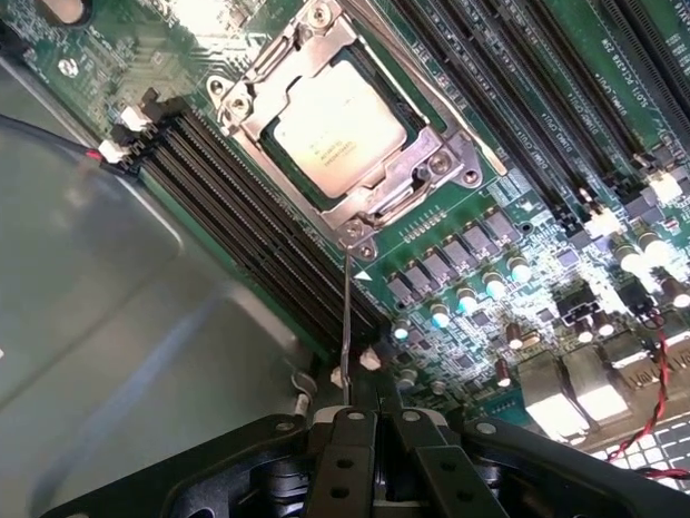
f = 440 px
What's the z-distance of the spot at column 204, row 42 from the camera, in centimeters? 17.5
In this picture, how far from the camera is the cpu seen at column 334, row 130, in centimeters? 17.2
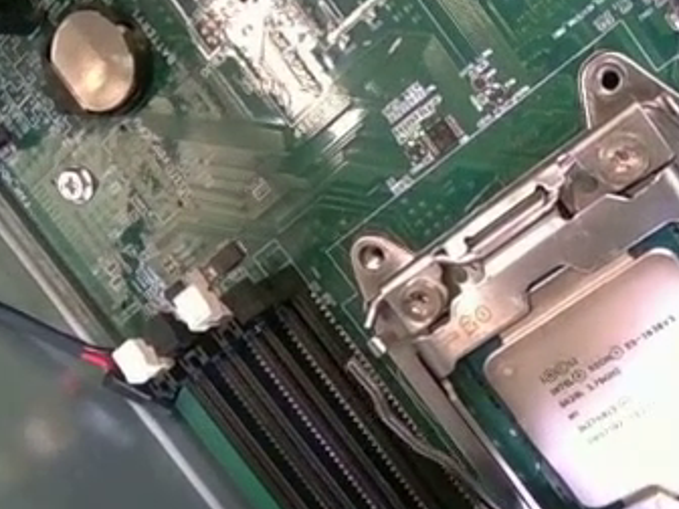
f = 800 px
What's the z-distance of the cpu seen at column 649, row 382 from the camera, in centimeters? 14.1
In this picture, how far from the camera is the spot at column 433, row 247, in centimeters? 15.5
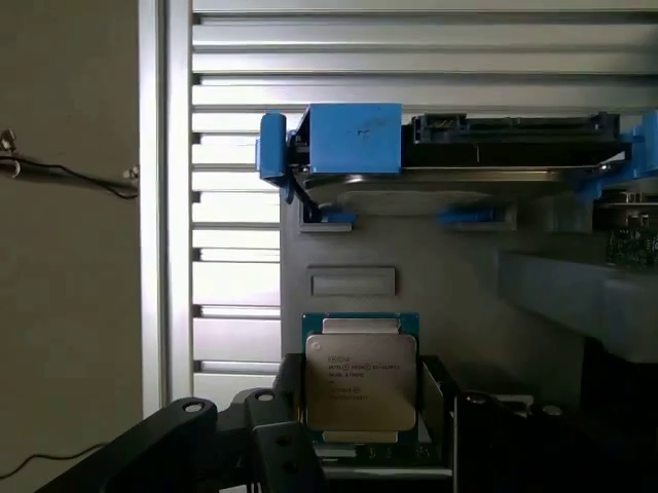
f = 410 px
What's the z-distance of the small grey block seen at column 351, row 281 from the camera, in centimeters? 25.6
In this picture, how far from the camera is the grey parts tray seen at column 463, row 262, in centimeters? 26.2
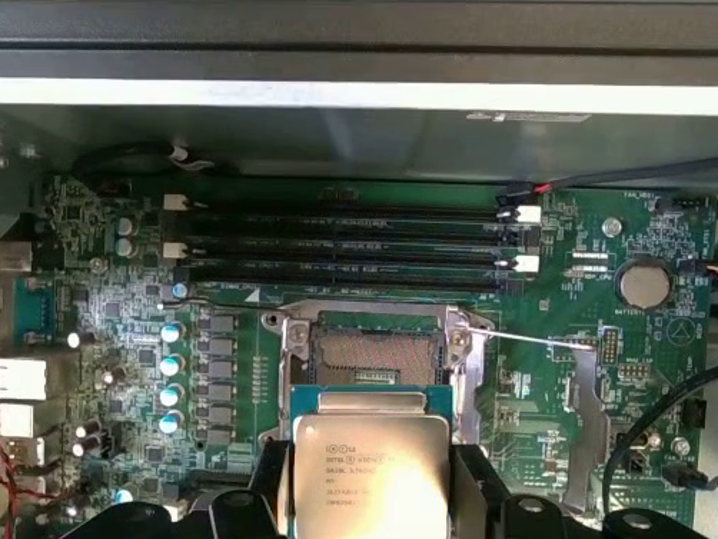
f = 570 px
What's the z-distance of the spot at column 382, row 302 from the camera, in centimeters? 25.3
In this picture, how far from the camera is the spot at column 125, row 412, in centimeters? 25.6
